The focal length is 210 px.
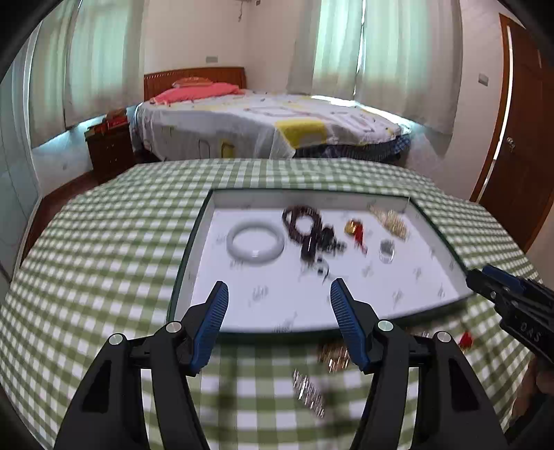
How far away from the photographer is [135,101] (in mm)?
1475

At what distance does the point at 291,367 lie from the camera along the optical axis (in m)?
0.15

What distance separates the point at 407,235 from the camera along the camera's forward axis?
0.29m

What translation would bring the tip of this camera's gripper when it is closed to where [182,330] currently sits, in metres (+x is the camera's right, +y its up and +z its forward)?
(-0.038, -0.004, -0.059)

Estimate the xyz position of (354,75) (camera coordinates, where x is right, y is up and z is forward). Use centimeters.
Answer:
(65.6, 137.1, 140.6)

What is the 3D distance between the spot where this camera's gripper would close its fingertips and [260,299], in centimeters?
7.5

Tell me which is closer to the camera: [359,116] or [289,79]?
[359,116]

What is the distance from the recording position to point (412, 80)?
3.480ft

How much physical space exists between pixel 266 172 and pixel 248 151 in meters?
0.25

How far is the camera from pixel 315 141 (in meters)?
0.64

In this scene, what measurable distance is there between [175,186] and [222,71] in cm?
261.9

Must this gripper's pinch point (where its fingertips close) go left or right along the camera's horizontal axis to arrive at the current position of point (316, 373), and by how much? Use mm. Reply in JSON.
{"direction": "right", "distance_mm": 30}

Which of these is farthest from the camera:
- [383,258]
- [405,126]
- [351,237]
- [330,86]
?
[330,86]

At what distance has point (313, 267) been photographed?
0.23 m

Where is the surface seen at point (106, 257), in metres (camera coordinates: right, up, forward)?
(-0.236, -0.034, 0.215)

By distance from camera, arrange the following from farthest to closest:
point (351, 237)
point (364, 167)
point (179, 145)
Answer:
point (179, 145), point (364, 167), point (351, 237)

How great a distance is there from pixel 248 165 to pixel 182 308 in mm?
362

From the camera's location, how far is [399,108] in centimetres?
124.8

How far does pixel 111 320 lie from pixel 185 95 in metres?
2.04

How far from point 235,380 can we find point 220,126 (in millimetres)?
763

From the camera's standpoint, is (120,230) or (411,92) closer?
(120,230)

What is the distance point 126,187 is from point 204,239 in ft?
0.91

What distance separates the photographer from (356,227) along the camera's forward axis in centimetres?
27.9

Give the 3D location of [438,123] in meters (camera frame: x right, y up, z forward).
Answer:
(1.195, 0.816, 1.103)

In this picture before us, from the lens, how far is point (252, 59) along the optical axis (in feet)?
6.82

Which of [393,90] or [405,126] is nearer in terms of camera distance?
[393,90]

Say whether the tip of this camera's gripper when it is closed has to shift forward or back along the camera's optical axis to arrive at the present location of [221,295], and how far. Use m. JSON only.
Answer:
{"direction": "back", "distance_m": 0.024}
